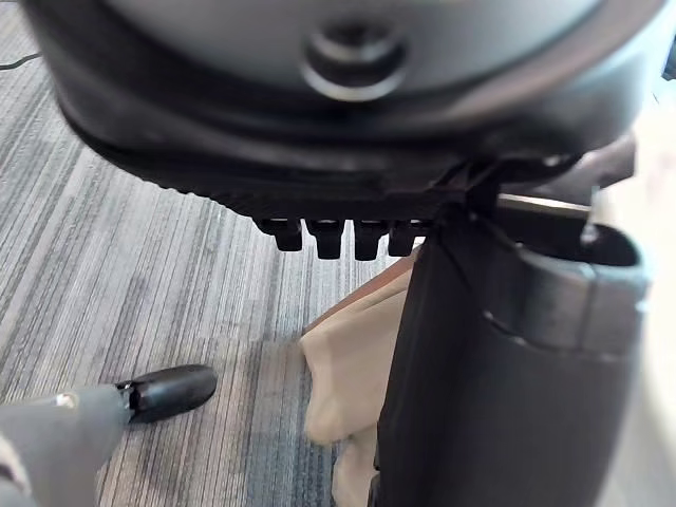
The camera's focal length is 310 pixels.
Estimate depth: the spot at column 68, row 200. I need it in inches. ~22.3 in.
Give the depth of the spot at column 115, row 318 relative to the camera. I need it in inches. ~21.1 in.
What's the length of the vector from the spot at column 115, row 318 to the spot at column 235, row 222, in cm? ~27.3 cm.
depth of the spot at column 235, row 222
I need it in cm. ~66.6 cm.
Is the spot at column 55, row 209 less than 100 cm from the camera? Yes.
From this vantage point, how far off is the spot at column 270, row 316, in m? ~0.633 m.
